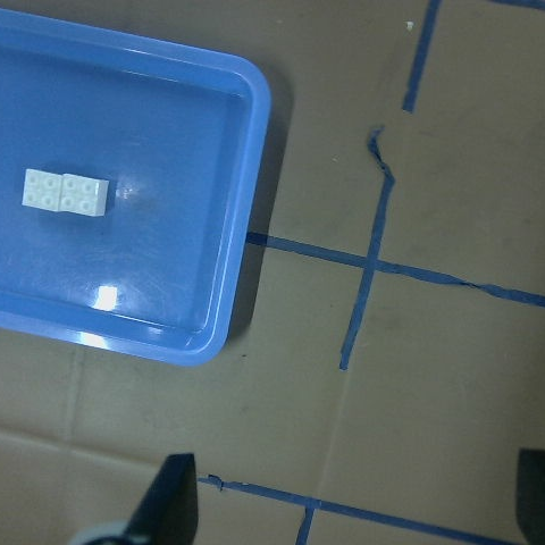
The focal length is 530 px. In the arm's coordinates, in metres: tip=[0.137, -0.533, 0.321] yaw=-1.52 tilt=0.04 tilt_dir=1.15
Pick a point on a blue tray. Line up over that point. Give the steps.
Blue tray: at (157, 118)
Spot straight below the gripper: (340, 302)
Offset right in the image ≈ -0.158 m
Offset up in the image ≈ 0.167 m
Image right, in the arm's axes = (cos(yaw), sin(yaw)) = (cos(-1.52), sin(-1.52)) = (0.051, -0.999)
Image up, in the arm's axes = (-sin(yaw), cos(yaw)) = (0.999, 0.051)
Move = offset right × image right + offset up × image up = -0.158 × (0.051, -0.999) + 0.167 × (0.999, 0.051) = (0.159, 0.166) m
Goal = tip + move = (0.137, -0.533) + (0.159, 0.166) = (0.296, -0.367) m
Distance to move = √(0.159² + 0.166²) = 0.230 m
Already lined up (within 0.02 m)? 0.230 ≥ 0.02, so no
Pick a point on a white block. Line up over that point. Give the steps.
White block: at (43, 186)
Spot straight below the gripper: (340, 302)
Offset right in the image ≈ -0.257 m
Offset up in the image ≈ 0.110 m
Image right, in the arm's axes = (cos(yaw), sin(yaw)) = (cos(-1.52), sin(-1.52)) = (0.051, -0.999)
Image up, in the arm's axes = (-sin(yaw), cos(yaw)) = (0.999, 0.051)
Move = offset right × image right + offset up × image up = -0.257 × (0.051, -0.999) + 0.110 × (0.999, 0.051) = (0.097, 0.262) m
Goal = tip + move = (0.137, -0.533) + (0.097, 0.262) = (0.234, -0.271) m
Distance to move = √(0.097² + 0.262²) = 0.279 m
Already lined up (within 0.02 m)? 0.279 ≥ 0.02, so no
